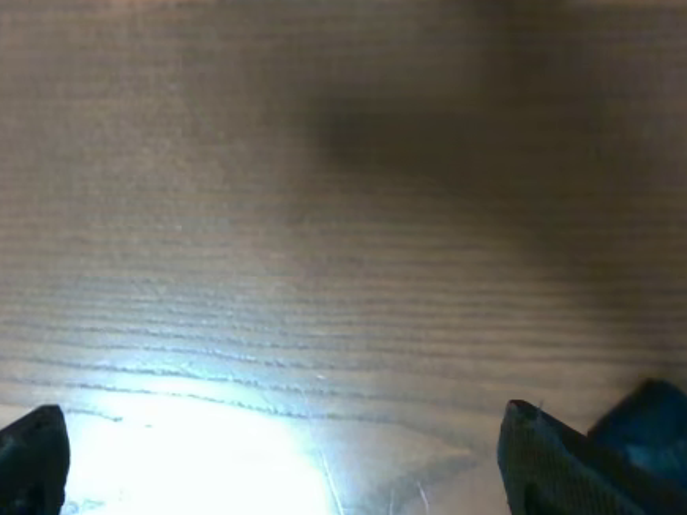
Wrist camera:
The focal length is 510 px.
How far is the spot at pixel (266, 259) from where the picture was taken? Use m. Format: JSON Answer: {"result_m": 0.202}
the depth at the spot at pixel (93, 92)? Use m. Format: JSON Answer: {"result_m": 0.195}
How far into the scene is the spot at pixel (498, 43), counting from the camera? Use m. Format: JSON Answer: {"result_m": 0.208}
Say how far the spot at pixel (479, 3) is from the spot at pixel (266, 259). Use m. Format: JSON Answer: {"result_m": 0.131}
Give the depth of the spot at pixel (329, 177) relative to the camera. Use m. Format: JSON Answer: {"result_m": 0.204}
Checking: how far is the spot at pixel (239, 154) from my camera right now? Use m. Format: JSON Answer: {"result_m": 0.201}
